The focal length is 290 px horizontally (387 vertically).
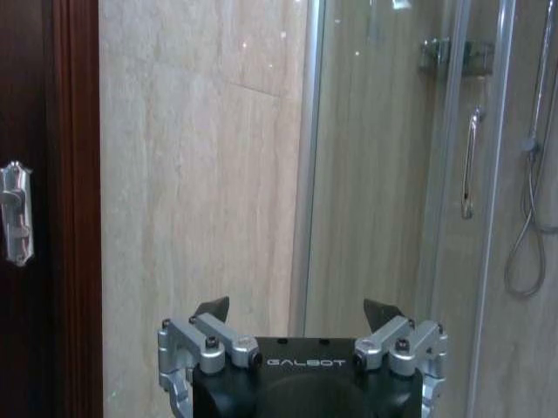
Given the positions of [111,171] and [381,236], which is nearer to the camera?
[111,171]

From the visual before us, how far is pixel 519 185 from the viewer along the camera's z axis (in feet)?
3.64

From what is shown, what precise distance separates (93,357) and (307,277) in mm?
528

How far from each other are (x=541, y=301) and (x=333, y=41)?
1.07m

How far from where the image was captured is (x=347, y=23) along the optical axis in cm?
74.5

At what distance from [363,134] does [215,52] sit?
381 mm

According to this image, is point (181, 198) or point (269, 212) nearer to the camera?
point (181, 198)

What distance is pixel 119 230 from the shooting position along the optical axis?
22.24 inches

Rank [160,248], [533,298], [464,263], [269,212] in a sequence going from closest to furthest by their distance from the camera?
[464,263] → [160,248] → [269,212] → [533,298]

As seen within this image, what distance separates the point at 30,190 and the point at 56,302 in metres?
0.17

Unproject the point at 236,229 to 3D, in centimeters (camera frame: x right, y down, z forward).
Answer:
(-11.7, 3.5, 72.8)

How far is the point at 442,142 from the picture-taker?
1.851ft

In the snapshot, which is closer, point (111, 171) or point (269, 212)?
point (111, 171)

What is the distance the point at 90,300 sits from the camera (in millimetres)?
530

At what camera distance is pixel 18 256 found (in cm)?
54.2

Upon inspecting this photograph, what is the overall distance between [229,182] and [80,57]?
33.9cm

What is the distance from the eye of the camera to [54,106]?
0.50 metres

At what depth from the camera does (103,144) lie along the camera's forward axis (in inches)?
21.11

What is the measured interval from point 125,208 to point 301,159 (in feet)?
1.52

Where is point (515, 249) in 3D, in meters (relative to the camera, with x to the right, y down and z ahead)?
(0.925, 0.115, 1.117)

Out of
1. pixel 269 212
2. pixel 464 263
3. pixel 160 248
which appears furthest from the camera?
pixel 269 212

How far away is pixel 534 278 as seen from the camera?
1077 mm

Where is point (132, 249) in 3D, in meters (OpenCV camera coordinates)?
(-0.309, 0.060, 0.583)
